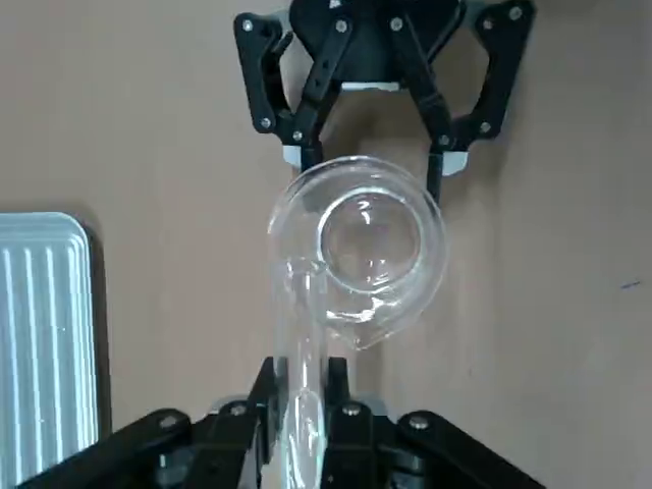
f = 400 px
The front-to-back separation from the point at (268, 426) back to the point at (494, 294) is 5.2 in.
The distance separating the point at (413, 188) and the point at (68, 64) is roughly 11.3 in.
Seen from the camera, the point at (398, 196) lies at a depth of 6.6 in.
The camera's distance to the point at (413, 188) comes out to 6.5 in.
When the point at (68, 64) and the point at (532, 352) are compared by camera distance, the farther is the point at (68, 64).
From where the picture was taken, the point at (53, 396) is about 12.1 in away.
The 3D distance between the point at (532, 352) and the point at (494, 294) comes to 1.7 in.
